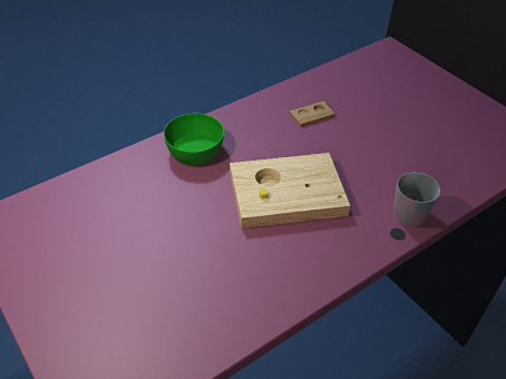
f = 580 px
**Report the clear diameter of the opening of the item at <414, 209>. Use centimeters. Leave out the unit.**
7.1

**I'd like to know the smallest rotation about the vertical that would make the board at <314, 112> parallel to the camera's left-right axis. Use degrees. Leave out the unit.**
26

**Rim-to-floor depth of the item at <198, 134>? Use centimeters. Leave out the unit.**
4.5

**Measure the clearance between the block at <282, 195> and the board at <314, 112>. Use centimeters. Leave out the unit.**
11.7

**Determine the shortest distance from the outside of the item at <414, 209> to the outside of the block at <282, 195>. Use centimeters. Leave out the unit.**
8.0

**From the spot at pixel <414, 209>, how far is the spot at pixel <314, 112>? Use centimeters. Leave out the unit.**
35.3

